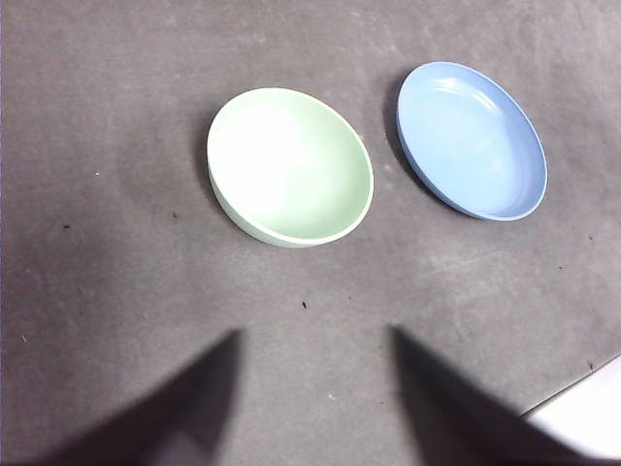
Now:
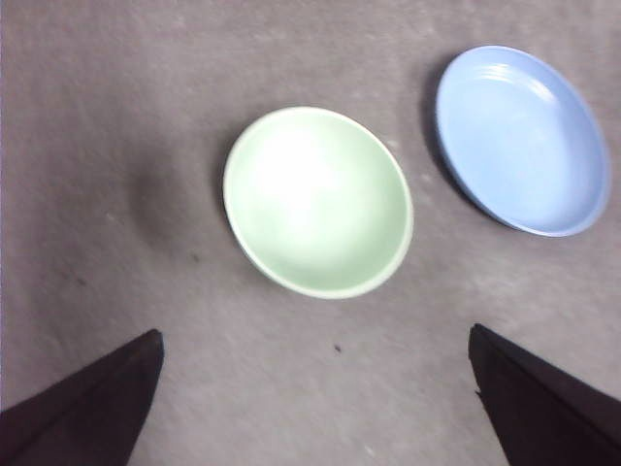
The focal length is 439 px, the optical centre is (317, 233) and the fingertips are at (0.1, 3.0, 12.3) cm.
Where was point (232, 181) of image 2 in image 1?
[213, 141]
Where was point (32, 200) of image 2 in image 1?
[27, 154]
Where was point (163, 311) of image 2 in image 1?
[142, 258]
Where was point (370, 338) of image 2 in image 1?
[334, 298]
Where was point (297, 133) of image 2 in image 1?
[273, 111]
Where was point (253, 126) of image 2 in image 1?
[234, 99]
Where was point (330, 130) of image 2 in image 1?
[303, 111]
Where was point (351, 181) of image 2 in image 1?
[321, 159]
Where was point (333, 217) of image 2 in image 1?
[303, 189]
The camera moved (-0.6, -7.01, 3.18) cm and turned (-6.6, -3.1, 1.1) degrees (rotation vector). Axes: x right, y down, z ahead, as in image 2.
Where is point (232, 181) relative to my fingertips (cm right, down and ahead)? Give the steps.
In image 1: (213, 141)
Lens distortion: small
Without the rotation = (213, 141) rotated by (6.6, 3.1, -1.1) degrees = (233, 90)
Parallax in y = 90 - 181 = -91 px
Pixels from centre = 90 - 233 = -143 px
Depth = (focal length · move down - pixels from centre · move ahead) / parallax = (439 · (-7.01) - (-143) · 3.18) / (-91) = (-3077.39 - (-454.74)) / (-91) = -2622.65 / (-91) = 28.8 cm
Right of the camera = (x - centre x) · depth / focal length = (232 - 317) · 28.8 / 439 = -5.6 cm
Down from the camera = (y - centre y) · depth / focal length = (181 - 233) · 28.8 / 439 = -3.4 cm
From the fingertips = (right, down, depth) - fingertips = (-5.6, -3.4, 28.8) - (0.1, 3.0, 12.3) = (-5.7, -6.4, 16.5) cm
Between the fingers? no
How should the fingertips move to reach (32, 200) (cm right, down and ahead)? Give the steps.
In image 1: (27, 154)
Lens distortion: small
Without the rotation = (27, 154) rotated by (6.6, 3.1, -1.1) degrees = (51, 109)
Parallax in y = 109 - 200 = -91 px
Pixels from centre = 109 - 233 = -124 px
Depth = (focal length · move down - pixels from centre · move ahead) / parallax = (439 · (-7.01) - (-124) · 3.18) / (-91) = (-3077.39 - (-394.32)) / (-91) = -2683.07 / (-91) = 29.5 cm
Right of the camera = (x - centre x) · depth / focal length = (32 - 317) · 29.5 / 439 = -19.2 cm
Down from the camera = (y - centre y) · depth / focal length = (200 - 233) · 29.5 / 439 = -2.2 cm
From the fingertips = (right, down, depth) - fingertips = (-19.2, -2.2, 29.5) - (0.1, 3.0, 12.3) = (-19.3, -5.2, 17.2) cm
Between the fingers? no
